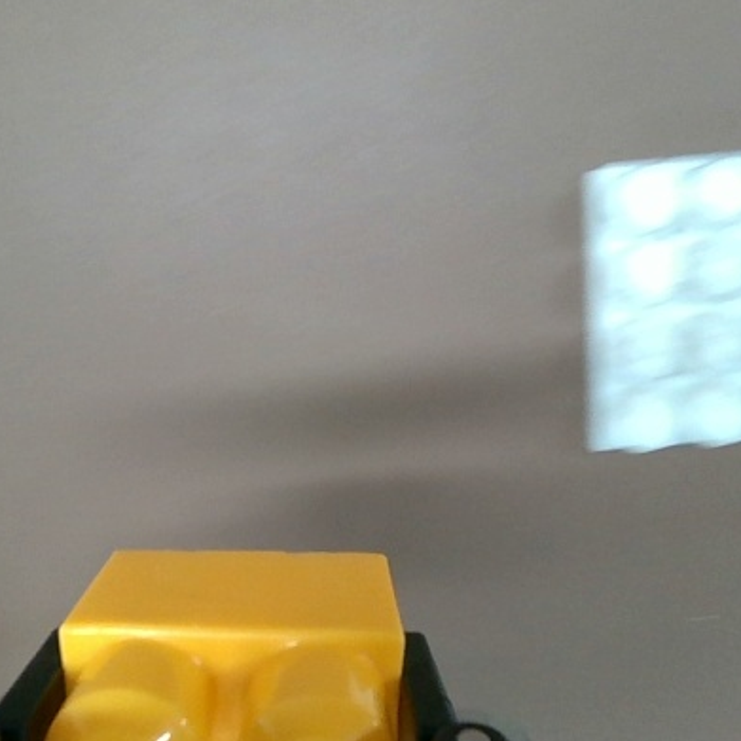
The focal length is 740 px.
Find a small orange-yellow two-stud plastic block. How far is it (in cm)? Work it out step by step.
Pixel: (247, 666)
Endpoints: (69, 691), (397, 691)
Apparent span = 397 - 69 = 328 px
Real span: about 5.9 cm
Distance = focal length * real span / apparent span = 740 * 5.9 / 328 = 13.3 cm
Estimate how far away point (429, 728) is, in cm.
11.9
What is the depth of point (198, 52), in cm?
32.1
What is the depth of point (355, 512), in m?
0.355
